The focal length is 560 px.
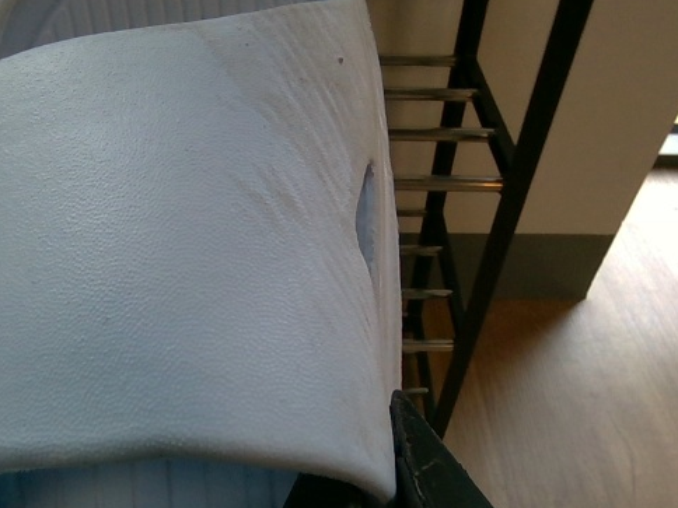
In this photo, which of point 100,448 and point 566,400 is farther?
point 566,400

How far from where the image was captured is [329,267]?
0.255 ft

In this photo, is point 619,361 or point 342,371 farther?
point 619,361

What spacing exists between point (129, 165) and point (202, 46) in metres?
0.024

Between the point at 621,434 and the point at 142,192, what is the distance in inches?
26.78

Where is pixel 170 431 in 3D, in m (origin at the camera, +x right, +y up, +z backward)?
(-0.018, -0.019, -0.059)

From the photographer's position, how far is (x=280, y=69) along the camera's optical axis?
0.292 feet

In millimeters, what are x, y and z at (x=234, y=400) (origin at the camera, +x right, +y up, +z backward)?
(-12, -17, -62)

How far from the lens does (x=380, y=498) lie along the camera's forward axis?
0.232 feet

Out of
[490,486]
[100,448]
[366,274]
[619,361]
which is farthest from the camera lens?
[619,361]

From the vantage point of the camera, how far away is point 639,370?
68.8 cm

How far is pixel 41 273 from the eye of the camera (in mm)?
68

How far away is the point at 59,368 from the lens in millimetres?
62

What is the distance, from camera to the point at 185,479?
10.7 centimetres

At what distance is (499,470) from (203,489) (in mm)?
539

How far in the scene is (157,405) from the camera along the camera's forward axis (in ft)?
0.196

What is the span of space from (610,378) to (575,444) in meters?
0.115

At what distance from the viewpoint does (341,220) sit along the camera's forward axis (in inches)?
3.31

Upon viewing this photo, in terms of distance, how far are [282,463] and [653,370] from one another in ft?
2.465

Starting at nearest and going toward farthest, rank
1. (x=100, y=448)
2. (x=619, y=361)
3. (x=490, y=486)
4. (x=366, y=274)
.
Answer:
(x=100, y=448) → (x=366, y=274) → (x=490, y=486) → (x=619, y=361)

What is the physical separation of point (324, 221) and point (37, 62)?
54mm

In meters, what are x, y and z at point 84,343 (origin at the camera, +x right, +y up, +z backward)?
(-0.029, -0.010, -0.063)

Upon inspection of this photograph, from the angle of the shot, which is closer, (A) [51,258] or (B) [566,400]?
(A) [51,258]
